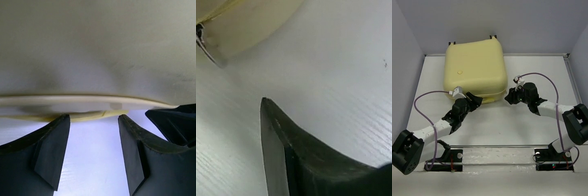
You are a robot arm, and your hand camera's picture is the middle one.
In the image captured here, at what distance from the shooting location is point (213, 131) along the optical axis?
21.7 centimetres

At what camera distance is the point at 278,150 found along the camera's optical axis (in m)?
0.09

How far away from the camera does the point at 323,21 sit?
0.21m

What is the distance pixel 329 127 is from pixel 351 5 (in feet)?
0.27

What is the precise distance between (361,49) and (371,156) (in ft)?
0.22

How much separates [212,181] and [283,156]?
145 mm

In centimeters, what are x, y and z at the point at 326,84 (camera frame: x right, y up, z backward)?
(2.0, 0.9, -21.0)

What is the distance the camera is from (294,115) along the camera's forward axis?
0.21 metres

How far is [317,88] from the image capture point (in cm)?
21.1

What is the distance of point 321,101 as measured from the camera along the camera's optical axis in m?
0.21

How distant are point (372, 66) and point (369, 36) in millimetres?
20

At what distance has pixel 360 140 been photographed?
0.668 ft

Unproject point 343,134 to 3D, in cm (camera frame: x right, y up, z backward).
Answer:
(3.0, -2.2, -20.5)

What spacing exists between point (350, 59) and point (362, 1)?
0.04 metres

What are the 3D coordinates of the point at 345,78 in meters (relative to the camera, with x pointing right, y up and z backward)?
(0.032, 0.013, -0.209)

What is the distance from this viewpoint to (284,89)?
214 mm

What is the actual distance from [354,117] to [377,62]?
38 millimetres

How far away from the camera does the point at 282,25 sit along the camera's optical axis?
218 mm
